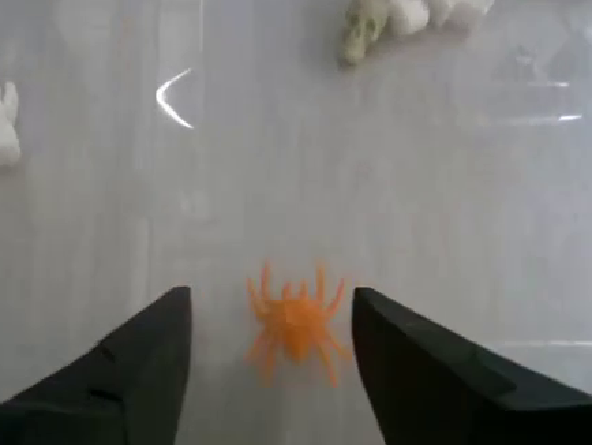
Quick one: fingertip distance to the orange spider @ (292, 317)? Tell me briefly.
approx 1 cm
